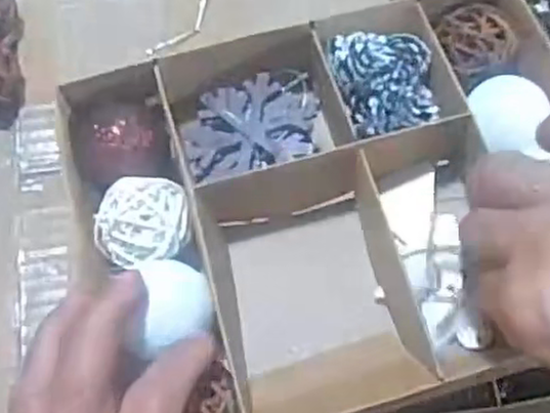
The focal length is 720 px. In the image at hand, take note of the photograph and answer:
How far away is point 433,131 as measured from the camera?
1.059ft

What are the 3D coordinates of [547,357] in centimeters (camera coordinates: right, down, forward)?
(8.0, 4.4, 20.6)

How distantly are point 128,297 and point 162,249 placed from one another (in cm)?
3.5

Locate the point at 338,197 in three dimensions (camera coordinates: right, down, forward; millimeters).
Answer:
(29, -4, 326)

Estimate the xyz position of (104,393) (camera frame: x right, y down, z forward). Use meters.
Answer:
(-0.055, 0.061, 0.240)

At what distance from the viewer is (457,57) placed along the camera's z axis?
0.317 meters

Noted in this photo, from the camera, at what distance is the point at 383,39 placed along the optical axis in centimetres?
31.2

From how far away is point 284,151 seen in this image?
314mm

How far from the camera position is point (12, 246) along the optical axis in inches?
14.52

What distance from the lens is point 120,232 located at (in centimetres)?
28.9

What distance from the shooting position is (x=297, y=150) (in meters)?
0.315

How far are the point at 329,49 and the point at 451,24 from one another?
58mm

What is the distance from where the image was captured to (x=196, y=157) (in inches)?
12.68

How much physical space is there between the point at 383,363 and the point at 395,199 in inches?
2.86

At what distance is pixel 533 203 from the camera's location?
0.225m
